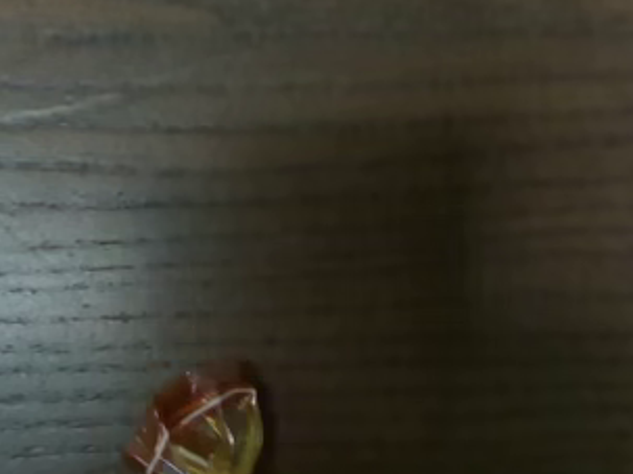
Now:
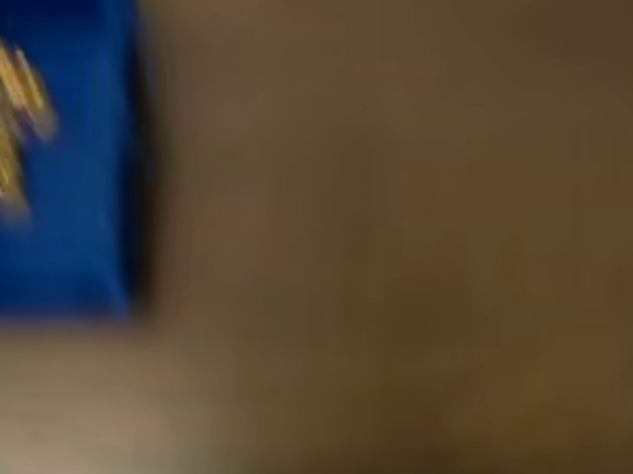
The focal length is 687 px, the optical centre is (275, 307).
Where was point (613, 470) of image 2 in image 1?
out of view
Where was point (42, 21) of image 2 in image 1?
out of view
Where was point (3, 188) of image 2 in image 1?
out of view
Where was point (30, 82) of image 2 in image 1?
out of view
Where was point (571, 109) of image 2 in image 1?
out of view
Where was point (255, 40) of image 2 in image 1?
out of view
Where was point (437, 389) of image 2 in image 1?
out of view
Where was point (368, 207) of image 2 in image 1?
out of view
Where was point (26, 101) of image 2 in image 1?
out of view
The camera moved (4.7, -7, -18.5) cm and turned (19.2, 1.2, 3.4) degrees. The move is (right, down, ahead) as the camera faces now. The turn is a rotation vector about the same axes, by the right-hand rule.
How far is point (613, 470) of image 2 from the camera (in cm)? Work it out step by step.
Same point in image 1: out of view, so can't triangulate
Estimated depth: about 30.6 cm
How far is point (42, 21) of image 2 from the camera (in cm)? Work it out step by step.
Same point in image 1: out of view, so can't triangulate
Estimated depth: about 33.7 cm
